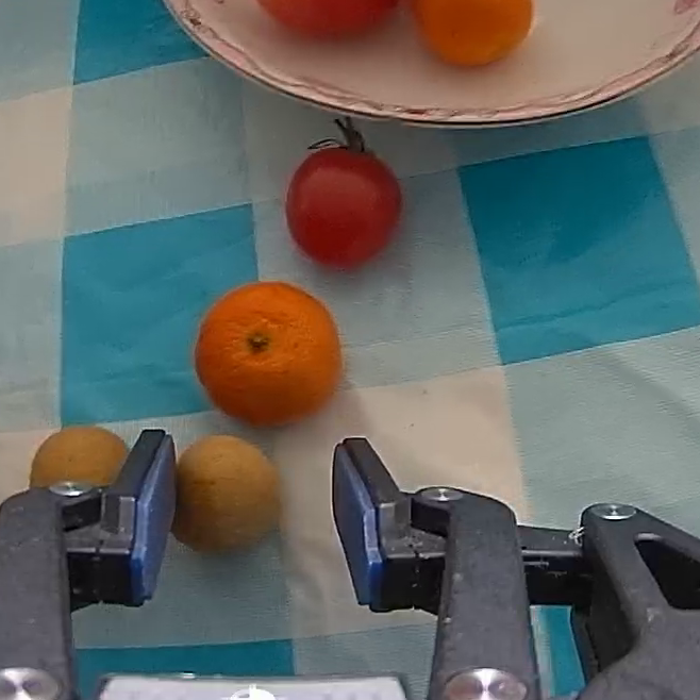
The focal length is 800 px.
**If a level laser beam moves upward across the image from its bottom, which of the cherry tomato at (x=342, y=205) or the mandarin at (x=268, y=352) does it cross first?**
the mandarin

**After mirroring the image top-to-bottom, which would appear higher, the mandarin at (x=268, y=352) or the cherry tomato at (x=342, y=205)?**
the mandarin

